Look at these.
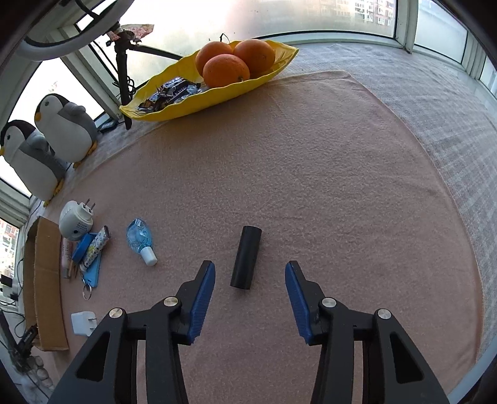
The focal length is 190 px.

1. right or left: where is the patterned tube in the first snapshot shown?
Left.
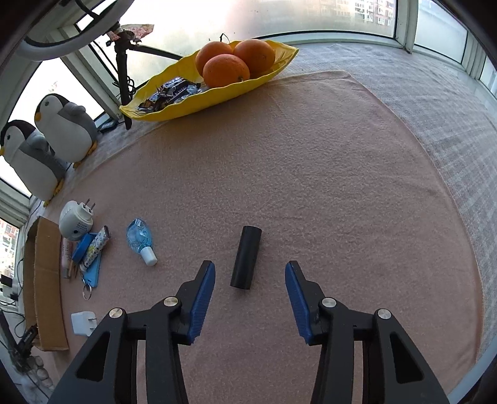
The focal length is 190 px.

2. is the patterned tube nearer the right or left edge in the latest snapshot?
Left.
